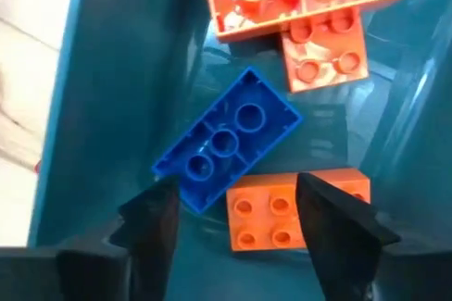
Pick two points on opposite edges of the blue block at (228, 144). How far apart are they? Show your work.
Real size ~ 3.1 cm
Edge pixels: (201, 117), (251, 167)
Size in pixels = sqrt((251 - 201)**2 + (167 - 117)**2) = 71 px
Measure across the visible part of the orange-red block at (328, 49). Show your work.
Real size ~ 3.2 cm
Edge pixels: (284, 58), (364, 42)
Size in pixels = sqrt((364 - 284)**2 + (58 - 42)**2) = 82 px
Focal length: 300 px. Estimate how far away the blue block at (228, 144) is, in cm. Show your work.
Depth = focal length * real size / size in pixels = 300 * 3.1 / 71 = 13.1 cm
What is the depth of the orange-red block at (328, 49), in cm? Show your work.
Depth = focal length * real size / size in pixels = 300 * 3.2 / 82 = 11.7 cm
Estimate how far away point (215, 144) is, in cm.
13.3
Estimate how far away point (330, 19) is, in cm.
11.5
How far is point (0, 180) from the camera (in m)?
0.178
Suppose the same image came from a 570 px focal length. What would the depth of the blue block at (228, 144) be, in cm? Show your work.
Depth = focal length * real size / size in pixels = 570 * 3.1 / 71 = 24.9 cm
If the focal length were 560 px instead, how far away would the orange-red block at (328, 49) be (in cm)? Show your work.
Depth = focal length * real size / size in pixels = 560 * 3.2 / 82 = 21.9 cm
